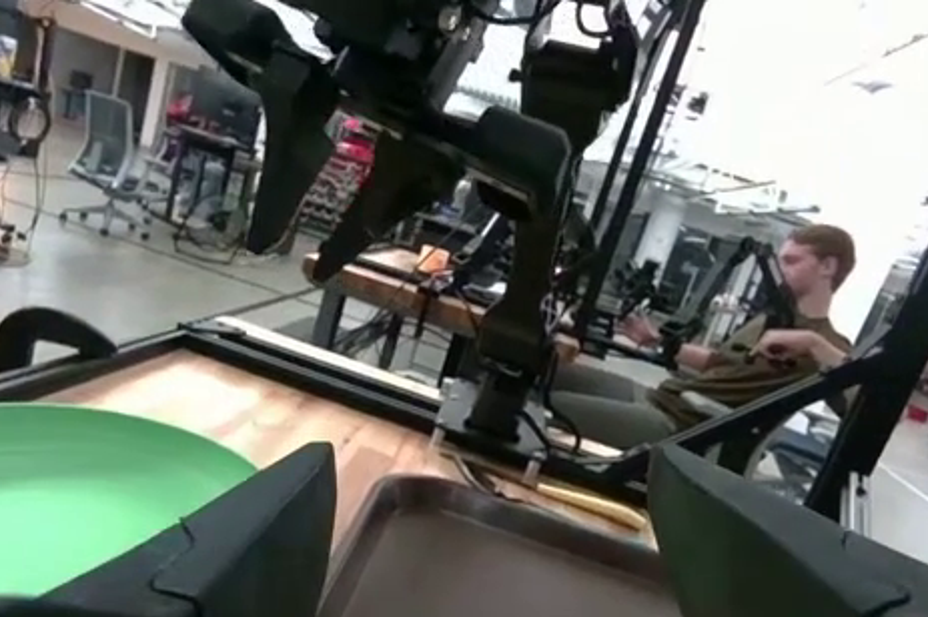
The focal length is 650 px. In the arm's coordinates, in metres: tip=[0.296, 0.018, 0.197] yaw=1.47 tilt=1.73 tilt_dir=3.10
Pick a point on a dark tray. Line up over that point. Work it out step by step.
Dark tray: at (486, 589)
Going straight down, the gripper lands: below the picture
Gap right in the picture ≈ 0.079 m
Gap up in the picture ≈ 0.326 m
Picture right, in the arm's axes = (cos(yaw), sin(yaw)) = (cos(1.47), sin(1.47)) = (0.101, 0.995)
Picture up, in the arm's axes = (-sin(yaw), cos(yaw)) = (-0.995, 0.101)
Move = gap right · picture right + gap up · picture up = 0.079 · (0.101, 0.995) + 0.326 · (-0.995, 0.101) = (-0.316, 0.112) m
Target = tip + move = (0.296, 0.018) + (-0.316, 0.112) = (-0.020, 0.130) m
Length of the move = √((-0.316)² + 0.112²) = 0.335 m
Already lined up (within 0.02 m)? 0.335 ≥ 0.02, so no
